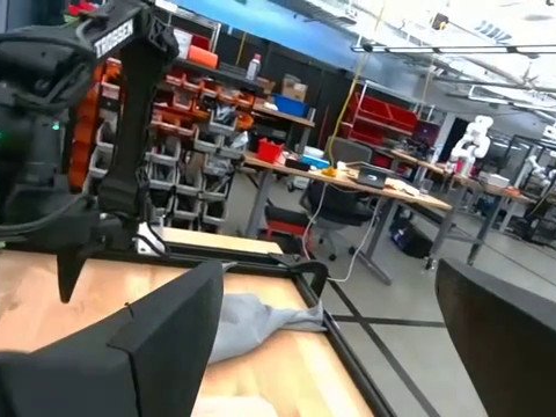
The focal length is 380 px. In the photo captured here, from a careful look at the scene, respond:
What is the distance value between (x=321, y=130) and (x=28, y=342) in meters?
4.63

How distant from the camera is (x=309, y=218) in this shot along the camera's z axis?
118.82 inches

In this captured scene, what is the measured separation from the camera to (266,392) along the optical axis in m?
0.51

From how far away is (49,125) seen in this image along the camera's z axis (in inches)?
14.53

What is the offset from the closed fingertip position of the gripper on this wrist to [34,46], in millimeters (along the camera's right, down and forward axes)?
(-247, -173, 255)

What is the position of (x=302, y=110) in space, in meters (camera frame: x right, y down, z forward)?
(0.306, -1.182, 4.536)

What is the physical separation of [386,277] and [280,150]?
58.08 inches

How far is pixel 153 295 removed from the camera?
3.19 inches

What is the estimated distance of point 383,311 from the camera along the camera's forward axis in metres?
2.65

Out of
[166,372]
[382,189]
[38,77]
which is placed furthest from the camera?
[382,189]

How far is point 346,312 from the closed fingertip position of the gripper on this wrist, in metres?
2.53

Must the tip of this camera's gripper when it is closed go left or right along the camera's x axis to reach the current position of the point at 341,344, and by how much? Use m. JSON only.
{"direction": "right", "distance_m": 0.093}

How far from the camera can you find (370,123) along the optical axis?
490.1cm

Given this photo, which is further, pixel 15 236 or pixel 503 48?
pixel 503 48

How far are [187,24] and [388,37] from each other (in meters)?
2.76

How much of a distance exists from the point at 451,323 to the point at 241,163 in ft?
7.79

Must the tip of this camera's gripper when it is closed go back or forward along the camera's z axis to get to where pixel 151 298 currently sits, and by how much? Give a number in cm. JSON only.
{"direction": "back", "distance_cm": 2.9}

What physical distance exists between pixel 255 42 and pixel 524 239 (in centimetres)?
471.5

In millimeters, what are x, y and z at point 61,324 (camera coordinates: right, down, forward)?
(-294, 159, 518)

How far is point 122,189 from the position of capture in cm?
66.4

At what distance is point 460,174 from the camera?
11.254 feet

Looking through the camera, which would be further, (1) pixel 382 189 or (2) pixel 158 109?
(1) pixel 382 189

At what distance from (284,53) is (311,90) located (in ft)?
1.85

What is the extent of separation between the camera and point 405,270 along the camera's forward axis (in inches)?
138.53

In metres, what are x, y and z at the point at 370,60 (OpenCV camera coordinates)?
(1.284, -2.053, 5.168)

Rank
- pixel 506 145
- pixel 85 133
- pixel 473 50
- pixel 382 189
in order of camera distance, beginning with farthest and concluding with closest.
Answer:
pixel 506 145 → pixel 473 50 → pixel 382 189 → pixel 85 133

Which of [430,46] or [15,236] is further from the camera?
[430,46]
